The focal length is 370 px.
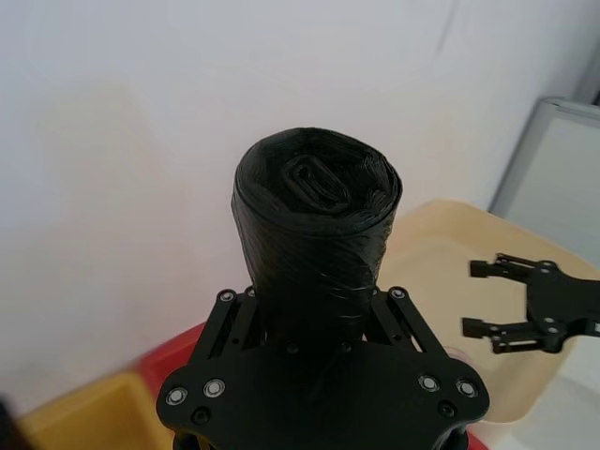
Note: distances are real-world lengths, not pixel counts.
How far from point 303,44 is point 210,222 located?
0.505 feet

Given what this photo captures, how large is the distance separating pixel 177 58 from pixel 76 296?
0.550ft

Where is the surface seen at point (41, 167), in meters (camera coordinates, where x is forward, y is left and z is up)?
(0.195, 0.137, 0.032)

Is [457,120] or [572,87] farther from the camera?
[572,87]

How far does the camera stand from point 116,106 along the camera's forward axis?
208 millimetres

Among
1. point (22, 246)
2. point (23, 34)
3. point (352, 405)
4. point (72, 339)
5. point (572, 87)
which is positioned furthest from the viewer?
point (572, 87)

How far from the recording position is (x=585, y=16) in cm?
74.5

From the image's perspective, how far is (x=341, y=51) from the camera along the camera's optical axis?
0.308m

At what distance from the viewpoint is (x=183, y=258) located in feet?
0.951

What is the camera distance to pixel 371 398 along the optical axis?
9.7 cm

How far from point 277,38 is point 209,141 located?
0.086 meters

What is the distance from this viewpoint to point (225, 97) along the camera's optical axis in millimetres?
252

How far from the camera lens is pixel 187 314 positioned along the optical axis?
1.067ft

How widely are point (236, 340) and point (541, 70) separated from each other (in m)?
0.826

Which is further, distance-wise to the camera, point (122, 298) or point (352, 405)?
point (122, 298)

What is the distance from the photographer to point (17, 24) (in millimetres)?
166

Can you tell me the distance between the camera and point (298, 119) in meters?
0.310

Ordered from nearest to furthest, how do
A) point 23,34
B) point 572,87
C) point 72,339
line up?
point 23,34 < point 72,339 < point 572,87

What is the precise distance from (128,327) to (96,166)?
13.8 centimetres

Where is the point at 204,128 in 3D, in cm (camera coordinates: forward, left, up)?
(25.2, 6.4, 6.7)

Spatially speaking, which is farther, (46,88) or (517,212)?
(517,212)

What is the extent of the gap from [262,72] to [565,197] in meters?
0.888

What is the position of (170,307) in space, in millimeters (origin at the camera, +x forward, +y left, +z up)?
(306, 107, -67)
